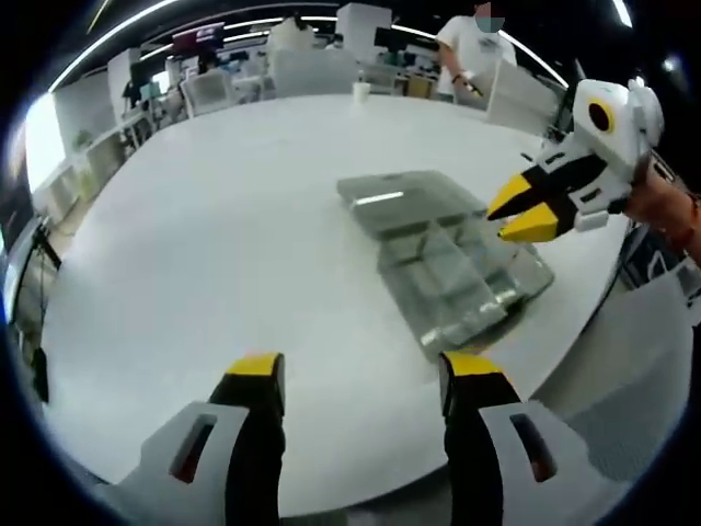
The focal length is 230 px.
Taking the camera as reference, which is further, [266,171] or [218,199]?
[266,171]

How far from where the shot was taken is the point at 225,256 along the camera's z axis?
0.759 feet

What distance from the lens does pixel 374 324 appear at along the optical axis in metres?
0.196

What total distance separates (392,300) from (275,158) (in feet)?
1.132

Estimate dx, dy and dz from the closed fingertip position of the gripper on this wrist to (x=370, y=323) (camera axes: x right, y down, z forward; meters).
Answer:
(0.012, 0.009, 0.072)

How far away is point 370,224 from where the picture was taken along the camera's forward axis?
0.754 feet

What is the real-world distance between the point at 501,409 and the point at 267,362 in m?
0.096

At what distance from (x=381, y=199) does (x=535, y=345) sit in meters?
0.249

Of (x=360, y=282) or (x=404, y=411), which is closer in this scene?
(x=404, y=411)

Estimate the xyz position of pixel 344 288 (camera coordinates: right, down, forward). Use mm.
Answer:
(-15, 32, 219)

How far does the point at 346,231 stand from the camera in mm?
272

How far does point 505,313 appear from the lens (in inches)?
5.88

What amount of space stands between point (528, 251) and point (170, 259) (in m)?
0.427

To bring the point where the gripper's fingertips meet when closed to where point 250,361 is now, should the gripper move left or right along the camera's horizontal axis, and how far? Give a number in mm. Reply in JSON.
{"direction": "left", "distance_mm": 46}

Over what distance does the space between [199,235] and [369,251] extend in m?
0.219

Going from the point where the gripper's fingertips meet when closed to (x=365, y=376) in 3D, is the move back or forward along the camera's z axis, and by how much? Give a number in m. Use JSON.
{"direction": "forward", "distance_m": 0.041}

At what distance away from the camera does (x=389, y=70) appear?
2224 mm

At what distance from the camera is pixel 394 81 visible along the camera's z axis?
2336 millimetres

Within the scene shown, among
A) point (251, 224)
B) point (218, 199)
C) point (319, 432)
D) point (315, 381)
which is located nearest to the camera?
point (319, 432)

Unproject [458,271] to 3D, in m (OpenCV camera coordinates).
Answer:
(0.086, 0.014, 0.191)

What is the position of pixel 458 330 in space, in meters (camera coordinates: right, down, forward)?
(0.069, 0.053, 0.147)

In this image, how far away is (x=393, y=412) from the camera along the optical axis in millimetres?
146

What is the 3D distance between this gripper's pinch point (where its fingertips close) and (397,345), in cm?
7.3

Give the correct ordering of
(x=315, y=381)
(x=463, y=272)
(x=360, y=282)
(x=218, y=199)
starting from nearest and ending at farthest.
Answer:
(x=315, y=381) < (x=463, y=272) < (x=360, y=282) < (x=218, y=199)

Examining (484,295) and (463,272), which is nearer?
(484,295)

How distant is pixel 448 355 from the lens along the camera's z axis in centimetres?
9.9

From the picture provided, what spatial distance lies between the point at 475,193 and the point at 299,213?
0.295 meters
